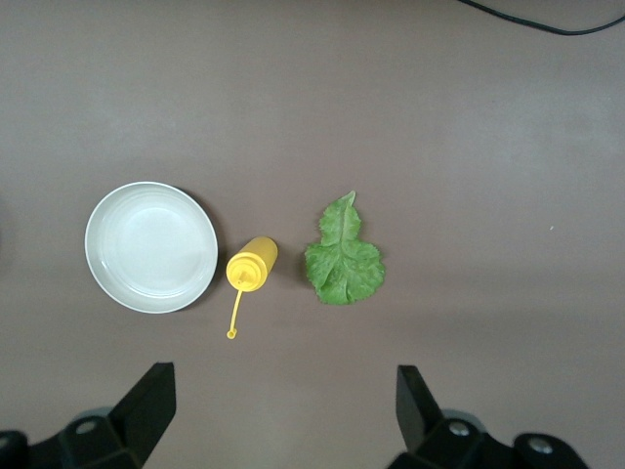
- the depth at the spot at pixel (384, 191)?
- Estimated at 56.1cm.
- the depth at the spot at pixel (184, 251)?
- Estimated at 57.8cm.
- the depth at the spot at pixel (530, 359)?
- Estimated at 59.6cm.
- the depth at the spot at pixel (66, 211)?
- Estimated at 57.6cm.
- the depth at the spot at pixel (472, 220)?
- Estimated at 56.5cm.
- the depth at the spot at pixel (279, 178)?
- Estimated at 56.2cm.
